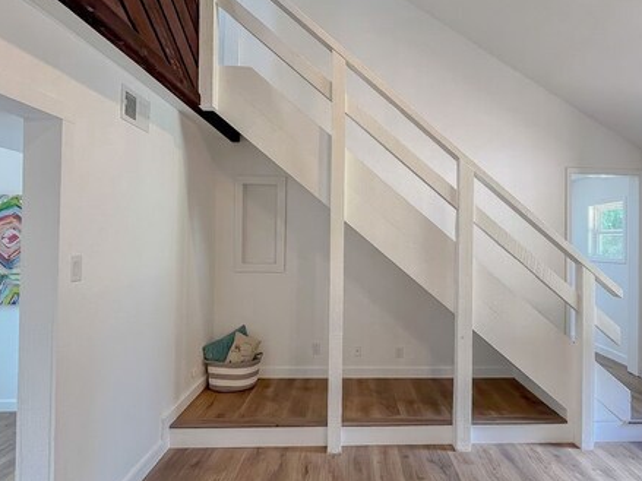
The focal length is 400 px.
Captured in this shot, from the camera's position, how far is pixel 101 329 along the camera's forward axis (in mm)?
2069

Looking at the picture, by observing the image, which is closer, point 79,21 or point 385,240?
point 79,21

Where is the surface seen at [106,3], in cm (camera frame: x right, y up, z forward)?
(-83, 93, 166)

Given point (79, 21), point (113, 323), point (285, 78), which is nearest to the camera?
point (79, 21)

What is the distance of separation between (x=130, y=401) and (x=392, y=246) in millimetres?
1802

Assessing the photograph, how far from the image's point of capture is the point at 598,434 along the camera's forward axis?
2.65m

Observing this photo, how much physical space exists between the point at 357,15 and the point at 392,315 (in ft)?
9.43

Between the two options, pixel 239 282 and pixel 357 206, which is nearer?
pixel 357 206

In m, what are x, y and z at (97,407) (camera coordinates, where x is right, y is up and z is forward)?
(-1.05, -0.80, 2.05)

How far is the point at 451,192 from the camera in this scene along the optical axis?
8.51ft

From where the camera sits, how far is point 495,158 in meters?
3.61

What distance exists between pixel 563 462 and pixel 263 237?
296 cm

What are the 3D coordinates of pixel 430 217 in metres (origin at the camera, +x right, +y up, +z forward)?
(1.04, 0.22, 3.59)

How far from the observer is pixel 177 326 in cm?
302

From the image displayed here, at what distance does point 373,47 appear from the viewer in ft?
12.2

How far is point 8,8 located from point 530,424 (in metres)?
3.54

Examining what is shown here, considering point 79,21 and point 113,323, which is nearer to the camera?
point 79,21

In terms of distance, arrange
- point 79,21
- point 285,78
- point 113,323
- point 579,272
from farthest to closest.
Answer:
point 285,78, point 579,272, point 113,323, point 79,21

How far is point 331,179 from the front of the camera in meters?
2.63

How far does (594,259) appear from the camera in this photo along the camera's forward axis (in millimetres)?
4531

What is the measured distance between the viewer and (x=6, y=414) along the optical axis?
361 cm

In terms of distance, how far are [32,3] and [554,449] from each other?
3.69 metres

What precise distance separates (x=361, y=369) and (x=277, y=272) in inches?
47.9
